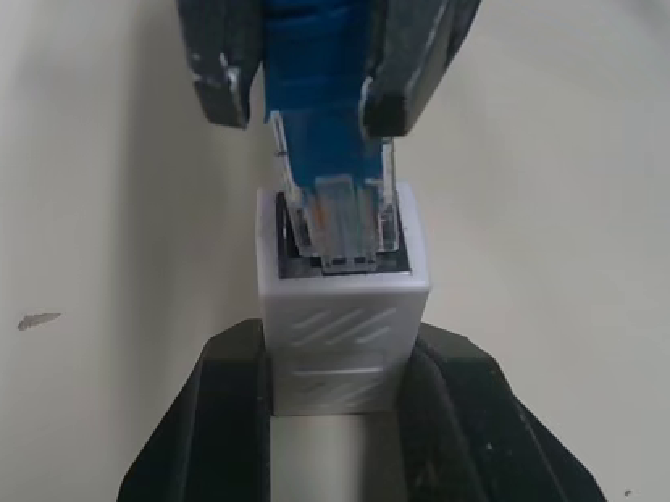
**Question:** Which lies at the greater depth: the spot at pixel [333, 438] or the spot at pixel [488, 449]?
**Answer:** the spot at pixel [333, 438]

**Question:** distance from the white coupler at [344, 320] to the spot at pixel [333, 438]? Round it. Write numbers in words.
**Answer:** one inch

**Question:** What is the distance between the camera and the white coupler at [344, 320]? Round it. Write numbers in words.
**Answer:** three inches

